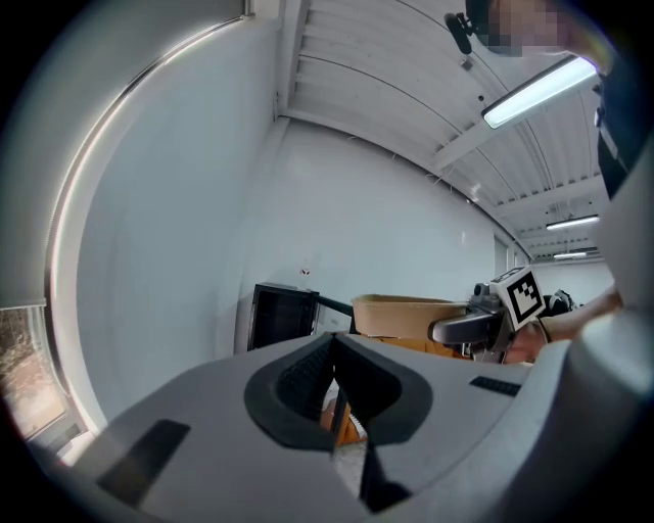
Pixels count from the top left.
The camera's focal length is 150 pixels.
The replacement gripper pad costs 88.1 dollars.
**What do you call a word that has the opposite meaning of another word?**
An antonym

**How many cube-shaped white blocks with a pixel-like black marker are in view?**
There is one such block.

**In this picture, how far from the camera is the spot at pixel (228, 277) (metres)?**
1.05

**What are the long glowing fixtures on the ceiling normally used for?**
Lighting the room

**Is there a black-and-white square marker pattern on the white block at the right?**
Yes, there is

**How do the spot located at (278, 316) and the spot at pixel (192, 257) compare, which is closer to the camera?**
spot at pixel (192, 257)

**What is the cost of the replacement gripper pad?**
88.1 dollars

